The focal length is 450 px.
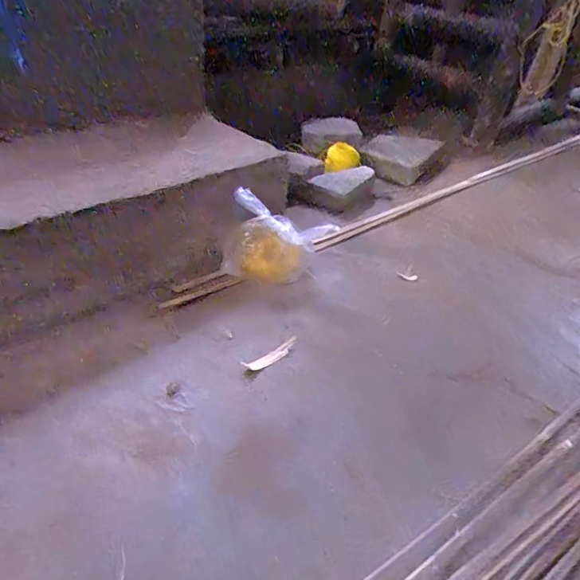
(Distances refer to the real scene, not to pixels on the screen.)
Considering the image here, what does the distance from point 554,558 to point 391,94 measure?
1.14 m

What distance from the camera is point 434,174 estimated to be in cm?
139.8

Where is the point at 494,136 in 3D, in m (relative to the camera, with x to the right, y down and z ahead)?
(0.616, -0.463, 1.364)

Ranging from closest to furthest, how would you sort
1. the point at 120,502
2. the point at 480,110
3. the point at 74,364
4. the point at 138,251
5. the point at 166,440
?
the point at 120,502 → the point at 166,440 → the point at 74,364 → the point at 138,251 → the point at 480,110

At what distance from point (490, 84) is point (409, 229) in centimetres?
53.6

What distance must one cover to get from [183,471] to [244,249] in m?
0.41

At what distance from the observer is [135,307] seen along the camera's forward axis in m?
0.80

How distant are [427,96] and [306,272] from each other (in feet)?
2.40

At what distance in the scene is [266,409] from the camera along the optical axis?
67.8 centimetres

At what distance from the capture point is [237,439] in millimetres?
636

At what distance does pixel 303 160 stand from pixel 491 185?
58.0 centimetres

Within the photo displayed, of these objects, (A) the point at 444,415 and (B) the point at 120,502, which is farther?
(A) the point at 444,415

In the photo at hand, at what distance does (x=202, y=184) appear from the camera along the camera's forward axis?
82.6cm

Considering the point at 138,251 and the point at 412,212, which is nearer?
the point at 138,251

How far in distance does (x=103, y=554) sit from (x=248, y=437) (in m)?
0.22

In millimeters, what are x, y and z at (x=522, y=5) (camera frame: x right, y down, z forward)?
(584, -714, 1137)

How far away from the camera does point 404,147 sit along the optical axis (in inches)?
53.16

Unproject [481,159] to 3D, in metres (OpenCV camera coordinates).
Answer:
(0.595, -0.405, 1.404)

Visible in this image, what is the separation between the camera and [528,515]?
0.54 metres

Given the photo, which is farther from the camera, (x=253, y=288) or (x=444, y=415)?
(x=253, y=288)

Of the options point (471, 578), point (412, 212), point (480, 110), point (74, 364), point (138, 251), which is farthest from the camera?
point (480, 110)

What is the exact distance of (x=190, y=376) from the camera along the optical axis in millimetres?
697

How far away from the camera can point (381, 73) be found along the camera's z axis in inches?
47.71
